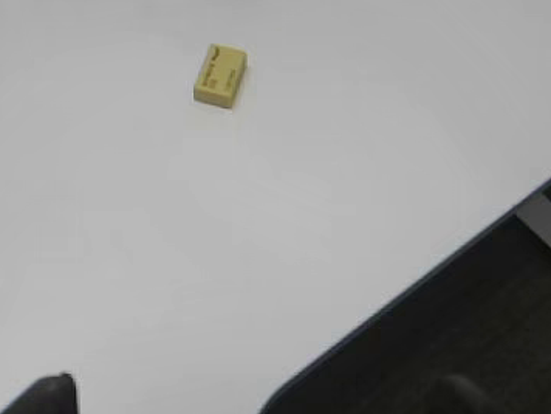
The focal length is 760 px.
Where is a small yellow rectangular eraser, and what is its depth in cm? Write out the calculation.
Location: (220, 79)
Endpoints: (201, 69), (241, 83)
Apparent size = √((241 − 201)² + (83 − 69)²) = 42 px
Real size ≈ 2.2 cm
Distance from the camera = focal length × real size ÷ apparent size = 760 × 2.2 ÷ 42 = 39.8 cm
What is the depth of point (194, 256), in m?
0.36
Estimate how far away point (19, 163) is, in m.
0.38
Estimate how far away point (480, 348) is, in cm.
109.0
